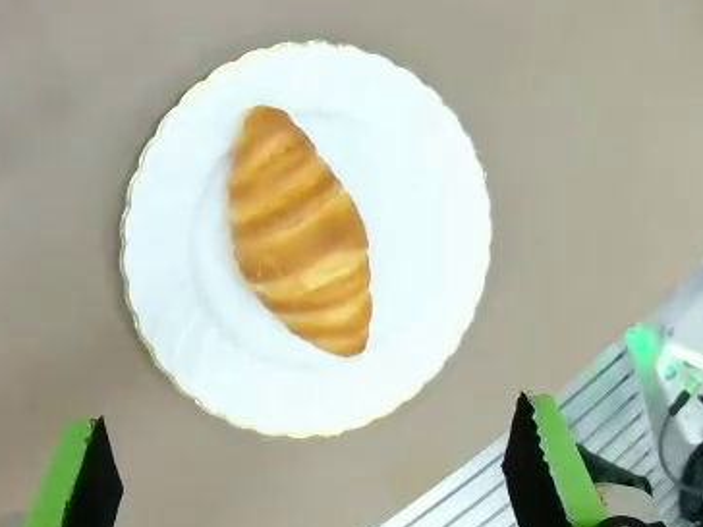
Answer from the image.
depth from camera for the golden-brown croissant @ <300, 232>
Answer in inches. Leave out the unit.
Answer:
14.2
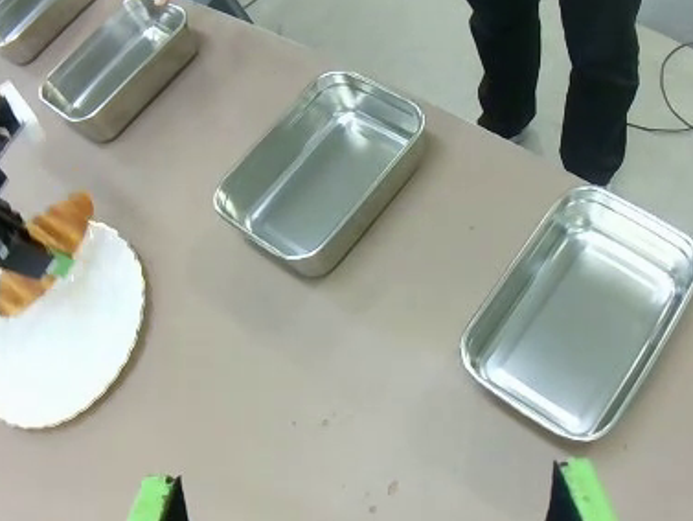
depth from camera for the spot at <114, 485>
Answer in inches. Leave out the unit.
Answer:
21.4
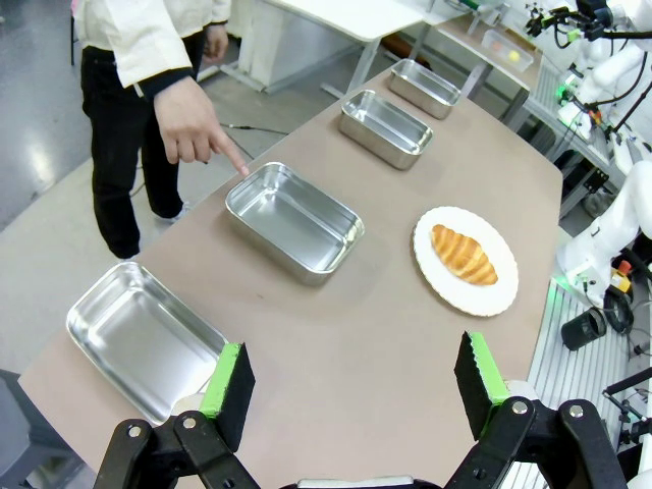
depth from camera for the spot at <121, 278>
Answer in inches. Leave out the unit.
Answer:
16.2
